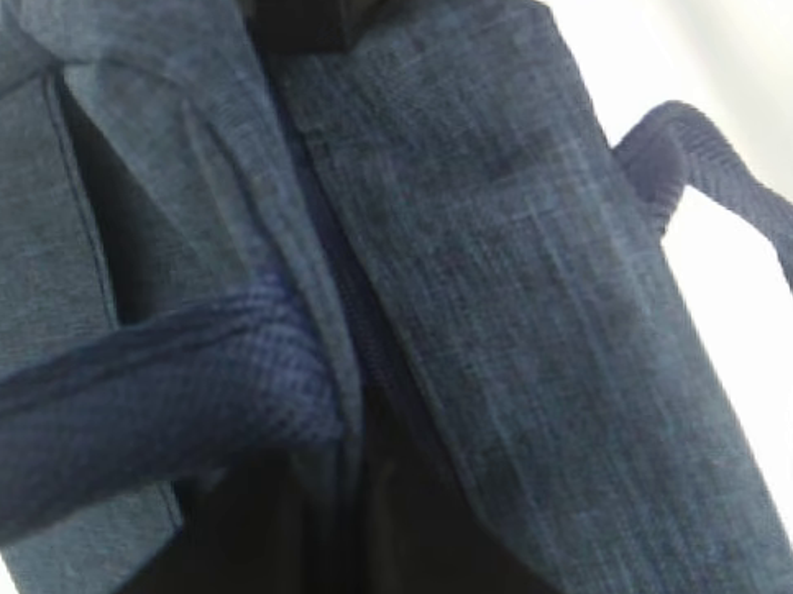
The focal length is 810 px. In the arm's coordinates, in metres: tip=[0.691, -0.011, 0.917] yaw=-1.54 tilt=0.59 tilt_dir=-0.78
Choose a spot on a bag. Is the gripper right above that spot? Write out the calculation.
Bag: pixel (311, 355)
Going straight down, the gripper lands at: (116, 341)
Offset right in the image ≈ -0.015 m (measured parallel to the ground, though from here the point appears right of the landing spot)
Offset up in the image ≈ 0.016 m
Image right, in the arm's axes = (cos(yaw), sin(yaw)) = (cos(-1.54), sin(-1.54)) = (0.031, -1.000)
Image up, in the arm's axes = (-sin(yaw), cos(yaw)) = (1.000, 0.031)
Move = offset right × image right + offset up × image up = -0.015 × (0.031, -1.000) + 0.016 × (1.000, 0.031) = (0.016, 0.015) m
New position = tip + move = (0.691, -0.011) + (0.016, 0.015) = (0.707, 0.004) m
Length of the move = √(0.016² + 0.015²) = 0.022 m
Lined up (within 0.02 m)? 0.022 ≥ 0.02, so no
